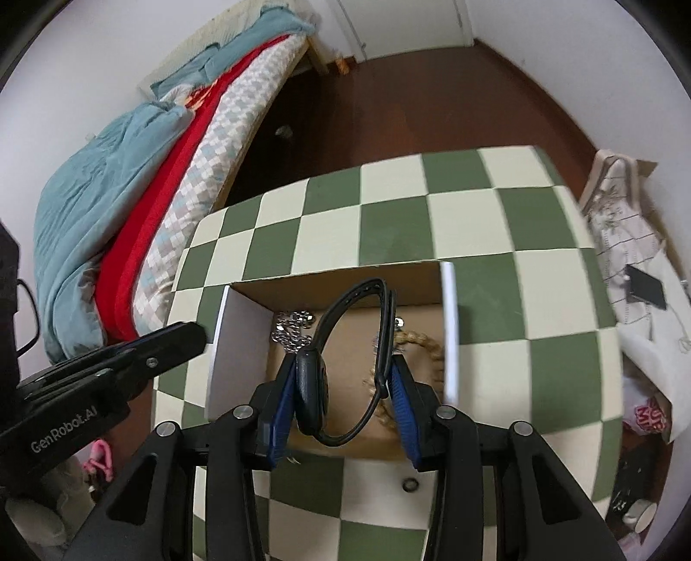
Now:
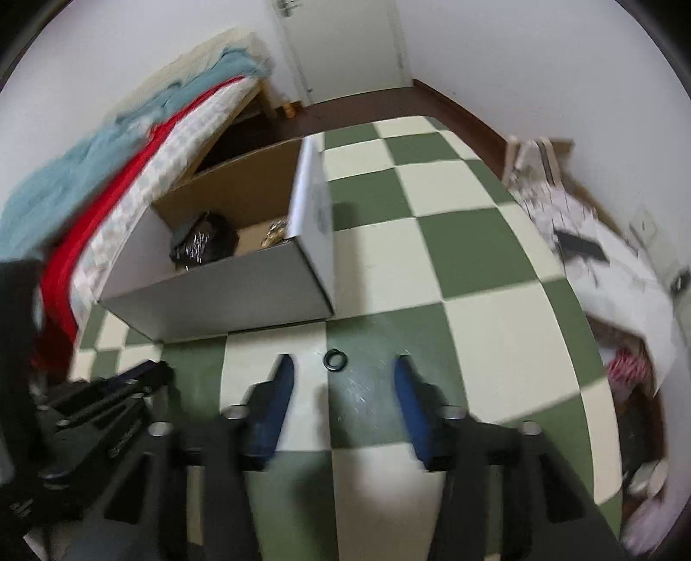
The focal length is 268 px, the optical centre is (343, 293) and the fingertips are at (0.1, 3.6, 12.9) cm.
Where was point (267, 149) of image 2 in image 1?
[395, 261]
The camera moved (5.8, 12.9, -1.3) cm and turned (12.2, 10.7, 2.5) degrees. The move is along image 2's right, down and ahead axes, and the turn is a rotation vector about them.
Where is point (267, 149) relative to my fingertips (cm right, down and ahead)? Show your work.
Match in image 1: (395, 261)
Lens distortion: too large to triangulate
Estimated depth ≈ 17.9 cm
Right of the camera ≈ -5.9 cm
Down from the camera ≈ -11.1 cm
From the fingertips = (right, down, depth) - fingertips = (-5.9, -11.1, 17.9) - (0.1, 3.6, 12.9) = (-6.0, -14.7, 5.0) cm
Between the fingers? no
